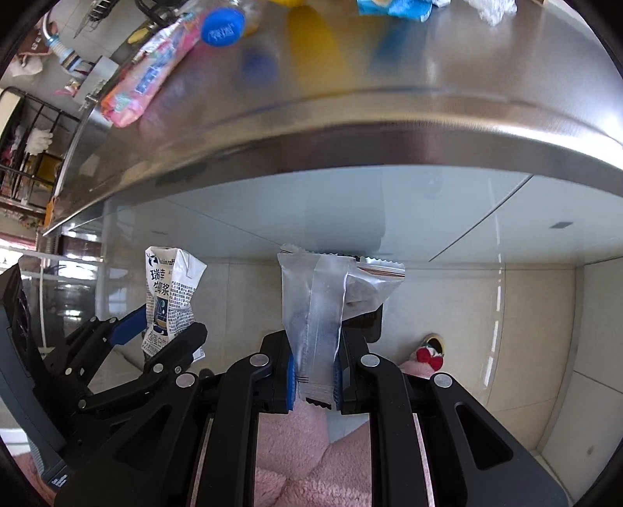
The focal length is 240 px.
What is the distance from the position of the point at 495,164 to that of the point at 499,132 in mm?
27

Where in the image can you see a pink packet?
(152, 74)

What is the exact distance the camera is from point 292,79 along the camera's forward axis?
0.100 metres

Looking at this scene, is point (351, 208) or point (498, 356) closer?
point (351, 208)

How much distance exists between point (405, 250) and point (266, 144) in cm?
49.5

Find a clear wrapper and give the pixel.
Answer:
[322, 304]

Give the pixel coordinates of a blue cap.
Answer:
[219, 27]

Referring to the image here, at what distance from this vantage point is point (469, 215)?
24.0 cm

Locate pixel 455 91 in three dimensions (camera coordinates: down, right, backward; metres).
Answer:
(-0.073, 0.064, -0.073)

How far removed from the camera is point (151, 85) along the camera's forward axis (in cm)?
15.0

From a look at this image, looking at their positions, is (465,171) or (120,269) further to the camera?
(120,269)

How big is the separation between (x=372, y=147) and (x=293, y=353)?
0.097 m

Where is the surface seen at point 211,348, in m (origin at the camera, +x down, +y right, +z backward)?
(0.464, -0.500, -1.071)

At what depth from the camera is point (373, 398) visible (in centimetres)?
6.3

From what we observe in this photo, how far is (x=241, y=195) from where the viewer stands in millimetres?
236

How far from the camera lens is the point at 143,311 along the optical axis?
159mm

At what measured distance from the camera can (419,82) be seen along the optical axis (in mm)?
78

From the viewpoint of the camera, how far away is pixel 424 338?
77.2 centimetres

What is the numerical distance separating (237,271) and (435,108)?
1.068 metres

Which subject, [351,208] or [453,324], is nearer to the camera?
[351,208]
